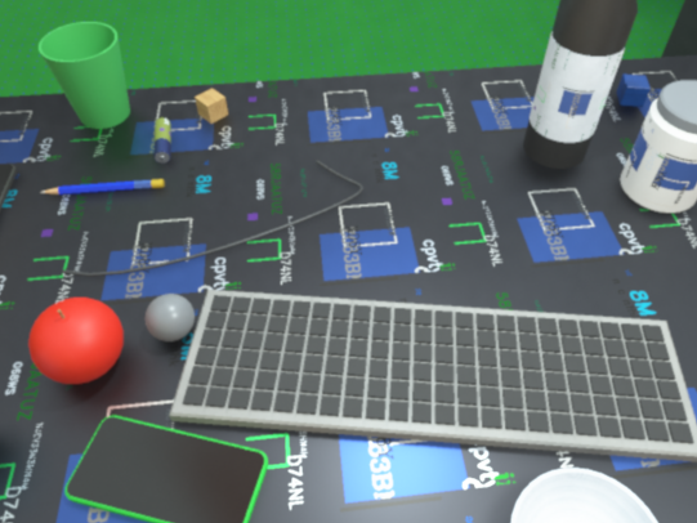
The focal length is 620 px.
(1) Please estimate how far the cube at (633, 90) lies from the surface at (546, 508). Answer in mm. Number only.
Solution: 559
(2) Please estimate how far the surface at (115, 335) lies from the surface at (573, 318). Answer in mm. Number only.
Solution: 409
(3) Please estimate how far the surface at (652, 370) lies from the surface at (464, 327). Answer in mm. Number only.
Solution: 165
(4) Please estimate how far the surface at (299, 94) lies from the surface at (525, 168). Answer in mm. Number only.
Solution: 313
(5) The surface at (464, 327) is it farther from camera than the surface at (299, 94)? (yes/no)
Solution: no
(6) For this image, determine the depth of the cube at (633, 90). Answer in mm. Number only.
Solution: 781
(7) What depth would a depth sensor at the camera report for the surface at (573, 318), in mm? Number only.
Solution: 570
(8) Is the surface at (115, 335) nearer to the point the photo was taken from than the surface at (525, 168)? (yes/no)
Solution: yes
